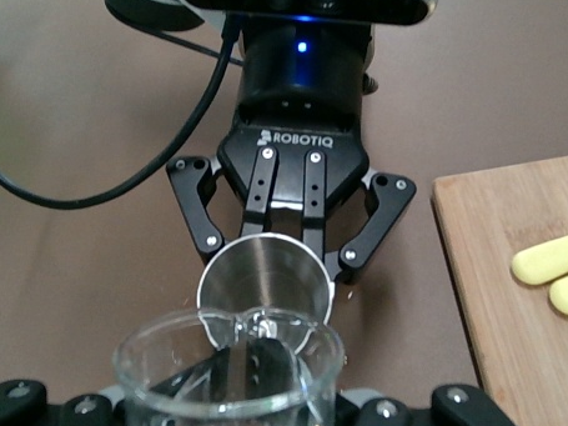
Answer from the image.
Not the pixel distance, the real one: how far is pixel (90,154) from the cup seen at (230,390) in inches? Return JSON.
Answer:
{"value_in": 15.7}
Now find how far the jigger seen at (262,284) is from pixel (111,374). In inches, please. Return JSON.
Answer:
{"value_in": 7.3}
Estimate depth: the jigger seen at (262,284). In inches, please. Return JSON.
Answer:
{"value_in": 8.3}
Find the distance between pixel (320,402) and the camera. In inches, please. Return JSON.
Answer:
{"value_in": 4.4}
